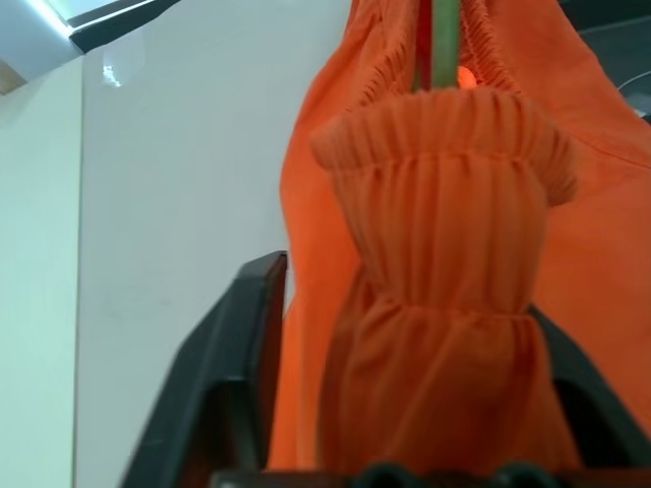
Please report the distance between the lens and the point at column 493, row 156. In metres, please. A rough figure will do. 0.06
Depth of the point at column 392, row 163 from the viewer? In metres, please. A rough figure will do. 0.07
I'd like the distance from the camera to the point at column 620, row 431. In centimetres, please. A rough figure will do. 6
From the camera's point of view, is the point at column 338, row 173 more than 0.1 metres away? No
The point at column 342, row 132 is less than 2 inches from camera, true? No
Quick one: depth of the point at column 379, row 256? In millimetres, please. 68
